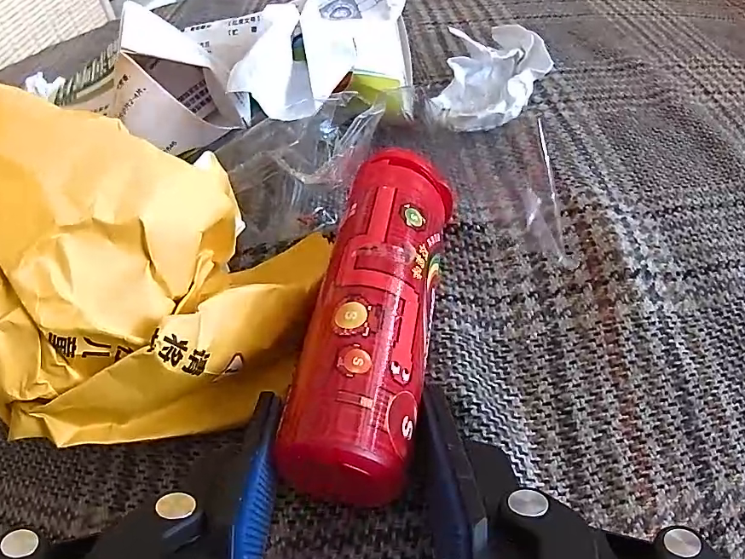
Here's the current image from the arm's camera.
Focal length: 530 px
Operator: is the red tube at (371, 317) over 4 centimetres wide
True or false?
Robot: False
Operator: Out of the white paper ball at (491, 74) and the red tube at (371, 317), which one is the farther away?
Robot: The farther one is the white paper ball.
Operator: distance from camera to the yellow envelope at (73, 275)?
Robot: Depth: 0.099 metres.
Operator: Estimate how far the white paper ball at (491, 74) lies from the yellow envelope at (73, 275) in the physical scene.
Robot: Somewhere around 0.179 metres.
